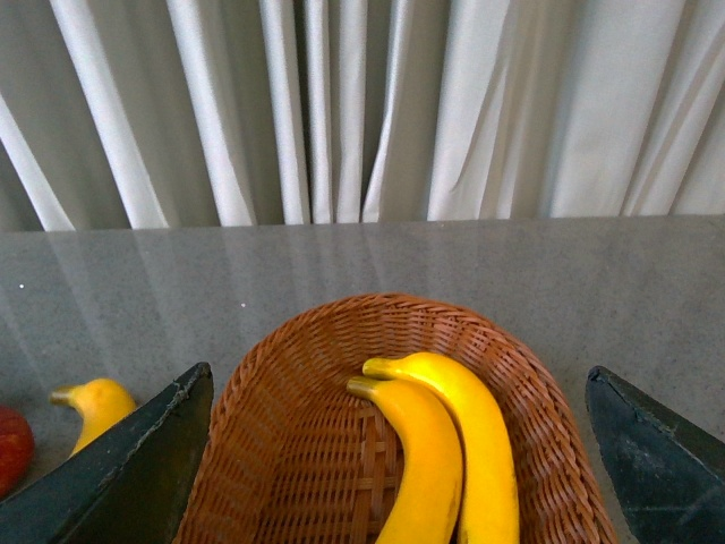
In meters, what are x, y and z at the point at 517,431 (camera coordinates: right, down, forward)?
(0.112, 0.111, 0.325)

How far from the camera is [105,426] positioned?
32.9 centimetres

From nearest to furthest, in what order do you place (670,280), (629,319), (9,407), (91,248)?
1. (9,407)
2. (629,319)
3. (670,280)
4. (91,248)

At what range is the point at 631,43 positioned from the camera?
1.719 feet

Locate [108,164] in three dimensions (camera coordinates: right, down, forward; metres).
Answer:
(-0.375, -0.166, 0.660)

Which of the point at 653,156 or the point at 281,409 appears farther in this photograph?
the point at 653,156

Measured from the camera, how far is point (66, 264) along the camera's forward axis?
0.60m

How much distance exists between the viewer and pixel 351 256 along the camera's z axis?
60.1 cm

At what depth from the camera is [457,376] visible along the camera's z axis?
34.3 centimetres

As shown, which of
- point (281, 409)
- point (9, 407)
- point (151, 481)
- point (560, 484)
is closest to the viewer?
point (151, 481)

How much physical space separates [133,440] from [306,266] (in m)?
0.52

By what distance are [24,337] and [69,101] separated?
337 mm

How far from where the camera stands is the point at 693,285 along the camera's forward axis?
1.733 ft

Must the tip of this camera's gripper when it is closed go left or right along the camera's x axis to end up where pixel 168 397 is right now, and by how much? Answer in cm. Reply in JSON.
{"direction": "left", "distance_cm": 4.4}

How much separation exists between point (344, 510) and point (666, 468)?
0.26 m

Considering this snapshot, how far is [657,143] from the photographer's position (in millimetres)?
595

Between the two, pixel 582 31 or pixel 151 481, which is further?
pixel 582 31

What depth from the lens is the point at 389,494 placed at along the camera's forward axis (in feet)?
1.00

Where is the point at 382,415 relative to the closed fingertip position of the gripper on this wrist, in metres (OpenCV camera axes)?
(0.008, 0.087, 0.258)

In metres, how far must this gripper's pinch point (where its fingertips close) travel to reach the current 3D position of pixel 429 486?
0.19

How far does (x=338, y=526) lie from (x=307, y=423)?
8.7 cm

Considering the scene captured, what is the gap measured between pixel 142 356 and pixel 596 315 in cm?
47.7

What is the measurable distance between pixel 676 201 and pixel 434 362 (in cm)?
54.6

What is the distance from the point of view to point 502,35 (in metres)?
0.51

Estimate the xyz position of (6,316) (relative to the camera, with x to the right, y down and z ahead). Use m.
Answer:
(-0.405, 0.045, 0.508)

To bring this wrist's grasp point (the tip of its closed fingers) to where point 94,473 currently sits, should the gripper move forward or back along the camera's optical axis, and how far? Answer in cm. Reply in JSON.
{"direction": "back", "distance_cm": 3.5}

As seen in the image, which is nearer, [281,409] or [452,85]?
[281,409]
